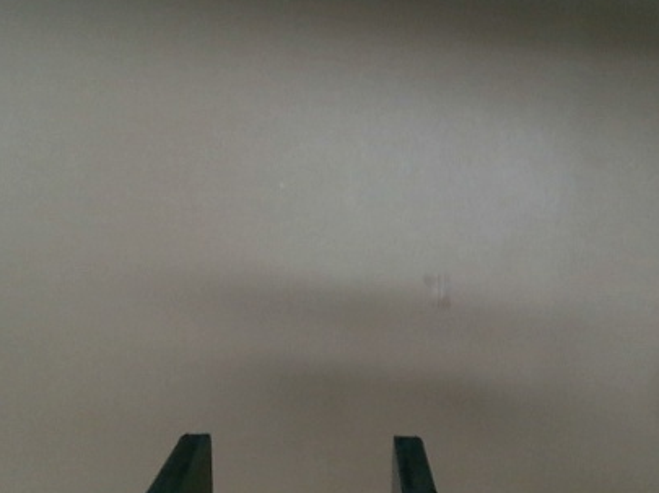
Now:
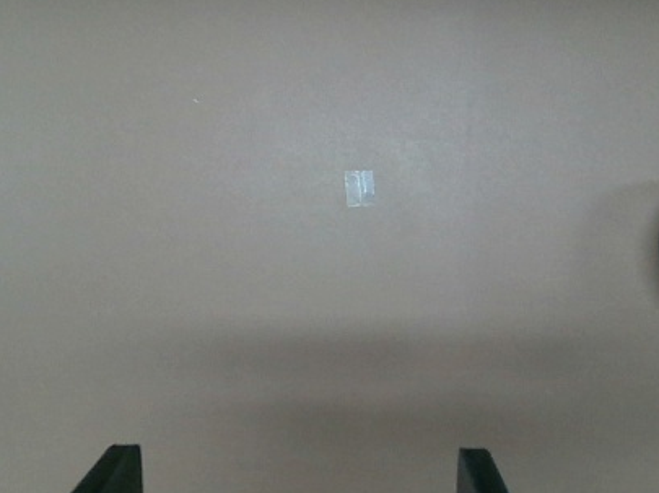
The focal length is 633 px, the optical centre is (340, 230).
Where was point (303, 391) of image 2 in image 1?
[359, 481]
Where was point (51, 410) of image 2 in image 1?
[112, 468]
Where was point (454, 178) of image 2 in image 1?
[532, 290]
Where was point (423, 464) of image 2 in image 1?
out of view
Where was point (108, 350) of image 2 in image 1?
[172, 418]
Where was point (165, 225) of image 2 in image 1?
[239, 303]
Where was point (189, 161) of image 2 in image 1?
[269, 244]
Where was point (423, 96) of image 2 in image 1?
[509, 205]
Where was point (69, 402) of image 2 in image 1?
[130, 463]
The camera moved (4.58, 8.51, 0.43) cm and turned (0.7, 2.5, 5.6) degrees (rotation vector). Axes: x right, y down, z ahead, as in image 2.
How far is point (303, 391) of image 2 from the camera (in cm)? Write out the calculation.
Same point in image 1: (359, 481)
Lens distortion: small
Without the rotation = (359, 481) rotated by (-0.7, -2.5, -5.6) degrees = (356, 488)
Parallax in y = 488 - 391 = 97 px
Pixels from centre = 488 - 230 = 258 px
Depth = (focal length × move down - pixels from centre × move ahead) / parallax = (633 × 8.51 - 258 × 0.43) / 97 = (5386.83 - 110.94) / 97 = 5275.89 / 97 = 54.4 cm
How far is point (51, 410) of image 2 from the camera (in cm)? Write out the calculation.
Same point in image 1: (112, 468)
Lens distortion: small
Without the rotation = (112, 468) rotated by (-0.7, -2.5, -5.6) degrees = (105, 504)
Parallax in y = 504 - 410 = 94 px
Pixels from centre = 504 - 230 = 274 px
Depth = (focal length × move down - pixels from centre × move ahead) / parallax = (633 × 8.51 - 274 × 0.43) / 94 = (5386.83 - 117.82) / 94 = 5269.01 / 94 = 56.1 cm
